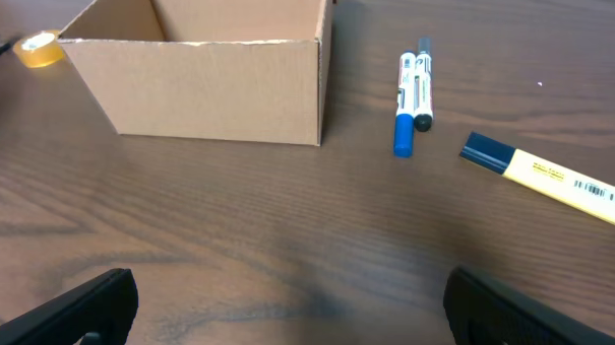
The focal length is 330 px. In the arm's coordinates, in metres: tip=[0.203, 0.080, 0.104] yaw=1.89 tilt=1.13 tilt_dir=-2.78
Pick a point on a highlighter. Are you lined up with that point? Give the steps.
Highlighter: pixel (566, 186)
Where the gripper would land, going straight down: below the picture
Offset right in the picture ≈ 0.187 m
Offset up in the picture ≈ 0.106 m
Picture right, in the arm's axes = (cos(yaw), sin(yaw)) = (cos(1.89), sin(1.89)) = (-0.314, 0.949)
Picture up, in the arm's axes = (-sin(yaw), cos(yaw)) = (-0.949, -0.314)
Move = offset right · picture right + offset up · picture up = 0.187 · (-0.314, 0.949) + 0.106 · (-0.949, -0.314) = (-0.159, 0.144) m
Target = tip + move = (0.203, 0.080) + (-0.159, 0.144) = (0.044, 0.224) m
Length of the move = √((-0.159)² + 0.144²) = 0.215 m
Lined up (within 0.02 m)? 0.215 ≥ 0.02, so no
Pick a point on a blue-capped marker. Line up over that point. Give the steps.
Blue-capped marker: pixel (404, 132)
Where the gripper would land, going straight down: below the picture
Offset right in the picture ≈ 0.087 m
Offset up in the picture ≈ 0.163 m
Picture right, in the arm's axes = (cos(yaw), sin(yaw)) = (cos(1.89), sin(1.89)) = (-0.314, 0.949)
Picture up, in the arm's axes = (-sin(yaw), cos(yaw)) = (-0.949, -0.314)
Move = offset right · picture right + offset up · picture up = 0.087 · (-0.314, 0.949) + 0.163 · (-0.949, -0.314) = (-0.182, 0.031) m
Target = tip + move = (0.203, 0.080) + (-0.182, 0.031) = (0.021, 0.111) m
Length of the move = √((-0.182)² + 0.031²) = 0.185 m
Lined up before moving (within 0.02 m)? 0.185 ≥ 0.02, so no
